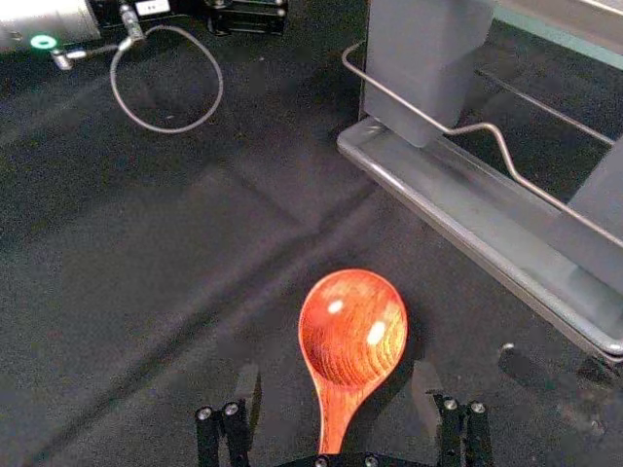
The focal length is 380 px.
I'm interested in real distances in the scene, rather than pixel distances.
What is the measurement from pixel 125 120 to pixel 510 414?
37.0 cm

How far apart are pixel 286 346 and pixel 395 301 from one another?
0.234 feet

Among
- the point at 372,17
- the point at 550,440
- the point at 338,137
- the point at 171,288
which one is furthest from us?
the point at 338,137

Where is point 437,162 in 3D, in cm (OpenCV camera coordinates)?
(9.8, -5.5, 29.5)

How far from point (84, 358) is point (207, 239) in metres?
0.105

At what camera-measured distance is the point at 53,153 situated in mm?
324

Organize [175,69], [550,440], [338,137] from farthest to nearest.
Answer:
[175,69] > [338,137] > [550,440]

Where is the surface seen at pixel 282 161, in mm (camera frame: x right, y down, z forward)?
(-23, -59, 313)

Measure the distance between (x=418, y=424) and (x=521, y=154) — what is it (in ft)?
0.781

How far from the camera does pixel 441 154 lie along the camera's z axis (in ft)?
0.979

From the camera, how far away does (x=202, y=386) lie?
220mm

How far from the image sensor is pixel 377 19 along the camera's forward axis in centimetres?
22.8

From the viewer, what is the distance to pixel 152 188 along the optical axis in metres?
0.301

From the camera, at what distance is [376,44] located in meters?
0.240

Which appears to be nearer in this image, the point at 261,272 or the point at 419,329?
the point at 419,329

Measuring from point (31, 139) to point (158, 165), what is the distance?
0.124 m

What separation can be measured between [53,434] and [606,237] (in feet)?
1.006

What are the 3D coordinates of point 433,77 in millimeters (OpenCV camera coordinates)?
(71, -90, 219)

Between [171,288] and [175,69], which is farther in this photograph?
[175,69]

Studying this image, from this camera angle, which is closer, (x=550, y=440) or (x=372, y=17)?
(x=550, y=440)

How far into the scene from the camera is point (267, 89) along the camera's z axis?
0.365 m

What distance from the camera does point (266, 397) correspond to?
217 millimetres

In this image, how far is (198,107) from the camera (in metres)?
0.351
